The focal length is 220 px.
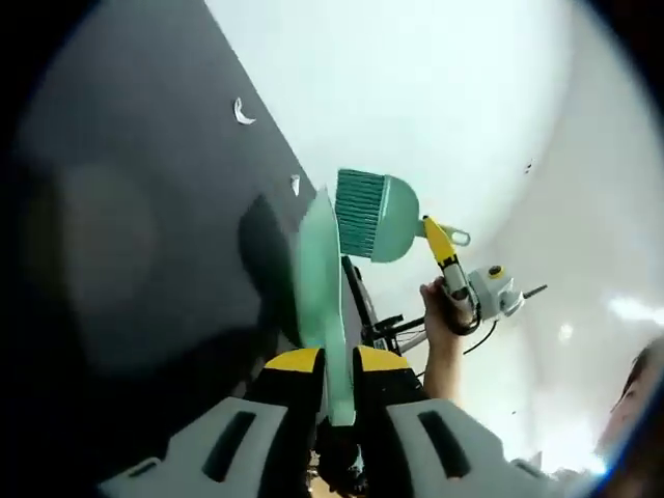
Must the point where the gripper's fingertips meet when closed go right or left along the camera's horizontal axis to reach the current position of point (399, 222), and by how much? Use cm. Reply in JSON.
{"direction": "right", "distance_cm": 8.5}

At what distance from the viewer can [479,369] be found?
1.752 metres

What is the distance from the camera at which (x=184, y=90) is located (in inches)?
4.79

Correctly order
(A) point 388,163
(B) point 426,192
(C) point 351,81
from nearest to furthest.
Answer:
1. (C) point 351,81
2. (A) point 388,163
3. (B) point 426,192

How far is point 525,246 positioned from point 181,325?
2624 millimetres

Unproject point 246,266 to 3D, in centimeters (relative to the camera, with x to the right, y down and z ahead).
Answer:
(-7.1, 1.3, 16.3)

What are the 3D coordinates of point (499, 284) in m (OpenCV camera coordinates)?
(0.221, 0.048, 0.234)

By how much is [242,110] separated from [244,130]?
60 millimetres

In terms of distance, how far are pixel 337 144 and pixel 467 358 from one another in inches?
94.37

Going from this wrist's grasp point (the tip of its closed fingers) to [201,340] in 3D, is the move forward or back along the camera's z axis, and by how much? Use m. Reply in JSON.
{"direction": "back", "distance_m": 0.037}

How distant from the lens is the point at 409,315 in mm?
2197

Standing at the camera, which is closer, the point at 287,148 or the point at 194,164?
the point at 194,164

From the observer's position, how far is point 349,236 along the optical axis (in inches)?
11.83

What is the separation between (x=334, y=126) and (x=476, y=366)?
254.8 cm

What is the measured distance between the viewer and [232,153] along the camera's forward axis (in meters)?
0.206

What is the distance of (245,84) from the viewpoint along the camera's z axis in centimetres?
35.8

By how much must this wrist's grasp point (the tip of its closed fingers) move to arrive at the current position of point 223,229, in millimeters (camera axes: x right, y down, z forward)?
(-81, -65, 23)

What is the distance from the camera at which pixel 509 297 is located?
0.228m

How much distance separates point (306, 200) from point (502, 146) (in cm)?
116.0

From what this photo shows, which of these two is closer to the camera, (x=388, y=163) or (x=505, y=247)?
(x=388, y=163)

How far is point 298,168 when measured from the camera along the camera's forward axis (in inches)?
25.71

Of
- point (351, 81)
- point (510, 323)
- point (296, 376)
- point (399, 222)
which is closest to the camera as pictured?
point (296, 376)

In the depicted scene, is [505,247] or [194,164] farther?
[505,247]

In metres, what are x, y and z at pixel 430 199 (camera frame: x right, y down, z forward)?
(0.536, -0.286, 1.155)

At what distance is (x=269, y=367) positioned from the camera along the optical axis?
8.4 centimetres

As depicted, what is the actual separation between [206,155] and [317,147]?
0.619 metres

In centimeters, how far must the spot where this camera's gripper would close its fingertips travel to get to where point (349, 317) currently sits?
46.4
